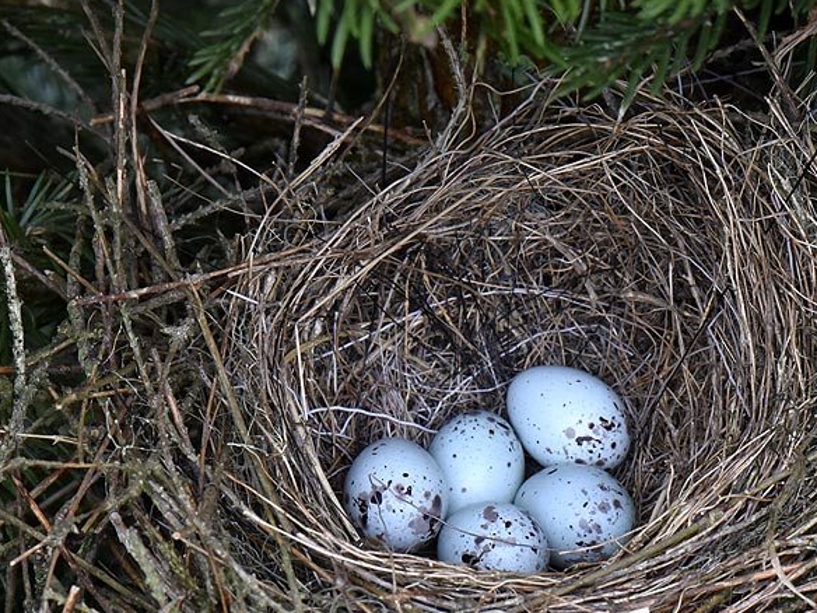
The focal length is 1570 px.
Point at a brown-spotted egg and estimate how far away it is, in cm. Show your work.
Location: (567, 417)
Endpoints: (508, 386), (627, 448)
Size in pixels = √((627 − 508)² + (448 − 386)²) = 134 px
Physical size ≈ 2.1 cm
Depth = focal length × physical size / size in pixels = 1570 × 2.1 / 134 = 24.6 cm
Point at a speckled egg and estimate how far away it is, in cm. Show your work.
Location: (578, 512)
Endpoints: (523, 482), (626, 539)
Size in pixels = √((626 − 523)² + (539 − 482)²) = 118 px
Physical size ≈ 1.8 cm
Depth = focal length × physical size / size in pixels = 1570 × 1.8 / 118 = 23.9 cm
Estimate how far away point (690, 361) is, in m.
0.245
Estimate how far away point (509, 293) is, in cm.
25.3
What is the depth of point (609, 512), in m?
0.236
